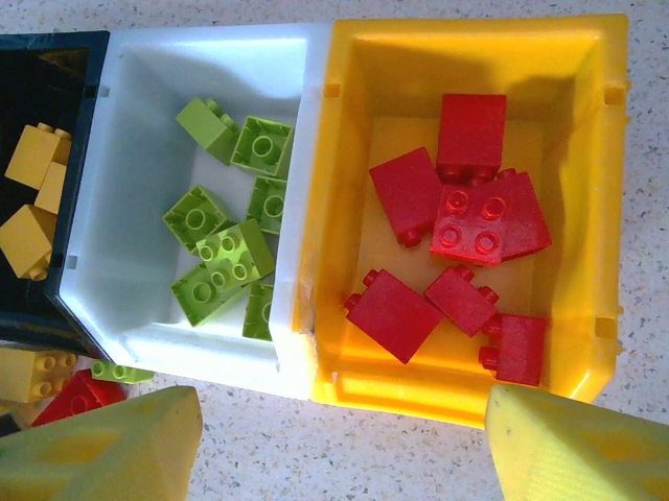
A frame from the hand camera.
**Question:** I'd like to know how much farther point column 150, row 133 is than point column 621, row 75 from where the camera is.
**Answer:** ~3.2 in.

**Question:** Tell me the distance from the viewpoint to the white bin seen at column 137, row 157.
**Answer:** ~9.0 in.

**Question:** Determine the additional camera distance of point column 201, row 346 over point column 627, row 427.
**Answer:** ~5.8 in.

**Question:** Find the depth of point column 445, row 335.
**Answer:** ~9.0 in.

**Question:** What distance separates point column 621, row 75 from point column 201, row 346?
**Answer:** ~8.9 in.

